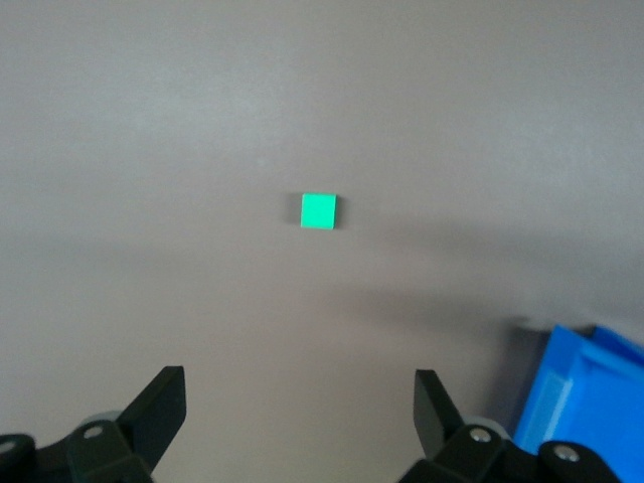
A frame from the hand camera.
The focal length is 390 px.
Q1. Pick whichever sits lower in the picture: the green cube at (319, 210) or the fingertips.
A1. In the picture, the fingertips appear lower than the green cube at (319, 210).

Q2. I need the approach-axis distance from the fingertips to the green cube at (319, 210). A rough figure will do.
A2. Approximately 25 cm.

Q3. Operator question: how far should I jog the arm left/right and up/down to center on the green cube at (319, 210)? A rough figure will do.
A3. Correction is 0 cm to the right and 8 cm up.

